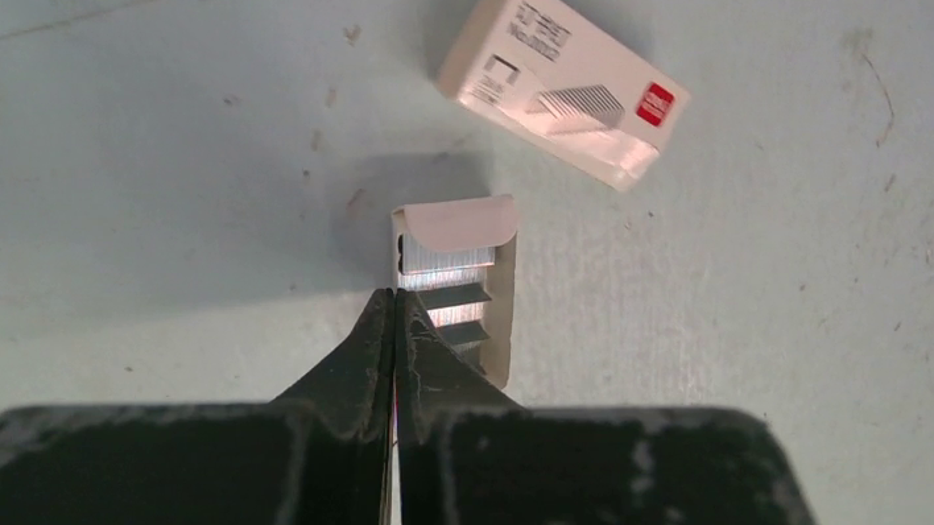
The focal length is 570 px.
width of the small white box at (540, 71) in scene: 29 millimetres
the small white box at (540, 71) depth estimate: 126 millimetres
